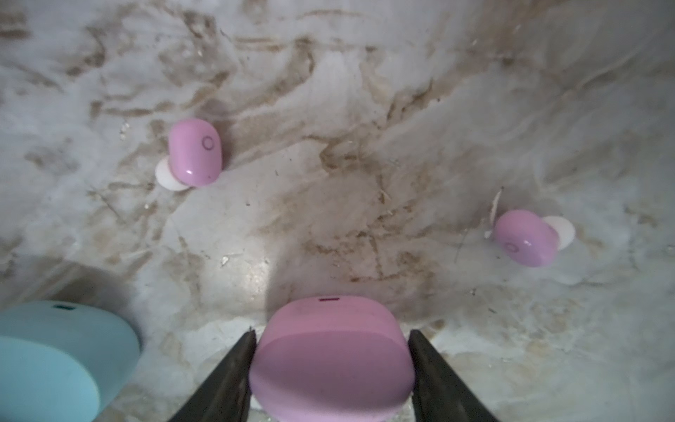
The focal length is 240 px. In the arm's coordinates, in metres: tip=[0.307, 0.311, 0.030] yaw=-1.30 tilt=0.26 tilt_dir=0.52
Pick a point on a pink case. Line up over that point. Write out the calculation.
Pink case: at (330, 359)
Where the gripper would land: (329, 343)
Gap right in the image ≈ 0.001 m
Gap up in the image ≈ 0.005 m, after correcting for the viewing angle (in raw pixels, the point is below the landing spot)
Image right, in the arm's axes = (cos(yaw), sin(yaw)) = (cos(-1.30), sin(-1.30)) = (0.267, -0.964)
Image up, in the arm's axes = (-sin(yaw), cos(yaw)) = (0.964, 0.267)
Move = gap right · image right + gap up · image up = 0.001 · (0.267, -0.964) + 0.005 · (0.964, 0.267) = (0.005, 0.000) m
Goal = tip + move = (0.307, 0.311) + (0.005, 0.000) = (0.312, 0.311) m
Length of the move = √(0.005² + 0.000²) = 0.005 m
Lined up before the move (within 0.02 m)? 0.005 < 0.02, so yes
